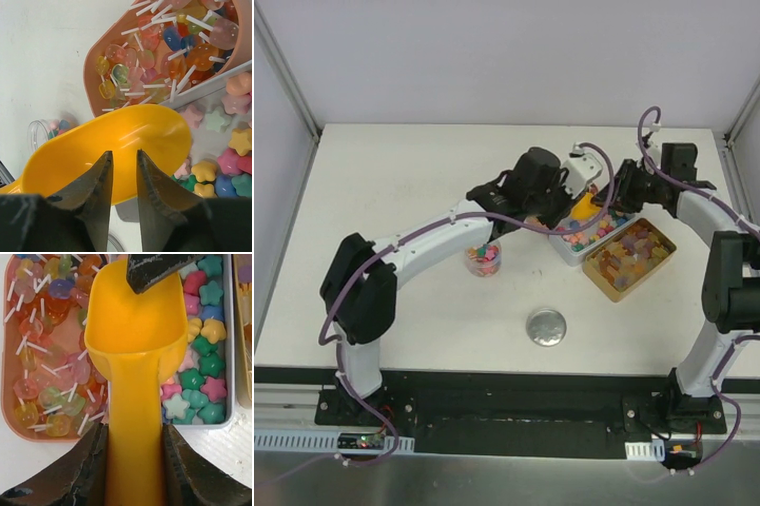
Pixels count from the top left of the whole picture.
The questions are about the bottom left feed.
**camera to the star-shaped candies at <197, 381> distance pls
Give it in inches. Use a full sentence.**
The z-distance from the camera to the star-shaped candies at <197, 381> is 11.5 inches.

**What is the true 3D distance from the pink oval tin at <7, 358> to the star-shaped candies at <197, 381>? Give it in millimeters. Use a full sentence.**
The vector from the pink oval tin at <7, 358> to the star-shaped candies at <197, 381> has a length of 174 millimeters.

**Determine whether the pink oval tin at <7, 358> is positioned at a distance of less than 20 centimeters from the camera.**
No

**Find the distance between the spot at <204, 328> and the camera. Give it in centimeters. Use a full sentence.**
Relative to the camera, the spot at <204, 328> sits at a depth of 29.0 centimeters.

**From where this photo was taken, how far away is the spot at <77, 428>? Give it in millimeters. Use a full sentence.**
In camera coordinates, the spot at <77, 428> has a depth of 298 millimeters.

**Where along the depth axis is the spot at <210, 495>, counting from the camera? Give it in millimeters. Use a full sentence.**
In this image, the depth of the spot at <210, 495> is roughly 69 millimeters.

